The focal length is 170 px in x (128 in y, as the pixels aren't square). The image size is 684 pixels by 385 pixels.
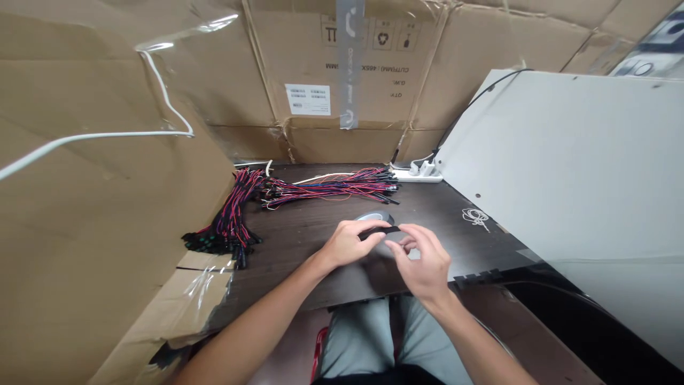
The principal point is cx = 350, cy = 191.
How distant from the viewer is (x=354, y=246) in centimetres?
24.9

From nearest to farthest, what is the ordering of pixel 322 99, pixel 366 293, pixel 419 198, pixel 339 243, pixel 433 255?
pixel 433 255 < pixel 339 243 < pixel 366 293 < pixel 322 99 < pixel 419 198

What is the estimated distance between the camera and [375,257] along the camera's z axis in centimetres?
32.9

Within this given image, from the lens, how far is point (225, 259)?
0.318 metres

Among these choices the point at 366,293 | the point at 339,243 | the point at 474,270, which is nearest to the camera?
the point at 339,243

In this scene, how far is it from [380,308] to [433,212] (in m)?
0.330

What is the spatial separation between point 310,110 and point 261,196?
317 millimetres

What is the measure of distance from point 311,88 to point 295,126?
0.126 meters

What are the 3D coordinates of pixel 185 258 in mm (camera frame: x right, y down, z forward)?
(-295, 159, 300)

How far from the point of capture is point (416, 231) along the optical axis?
0.252 meters

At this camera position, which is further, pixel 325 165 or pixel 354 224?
pixel 325 165

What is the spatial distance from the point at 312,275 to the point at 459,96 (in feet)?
2.067

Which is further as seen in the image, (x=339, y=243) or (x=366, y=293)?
(x=366, y=293)

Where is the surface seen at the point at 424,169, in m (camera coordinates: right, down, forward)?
(0.227, -0.091, 0.520)

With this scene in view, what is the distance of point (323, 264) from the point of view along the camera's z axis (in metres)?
0.244

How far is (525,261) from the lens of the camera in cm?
34.5

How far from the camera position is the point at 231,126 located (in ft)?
1.516

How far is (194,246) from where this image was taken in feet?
1.000

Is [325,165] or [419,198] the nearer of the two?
[419,198]

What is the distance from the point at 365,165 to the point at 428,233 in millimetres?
447

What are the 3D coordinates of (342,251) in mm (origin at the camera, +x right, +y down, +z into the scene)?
(-14, 117, 249)

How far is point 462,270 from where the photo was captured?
0.321 meters

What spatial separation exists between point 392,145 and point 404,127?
0.088 metres
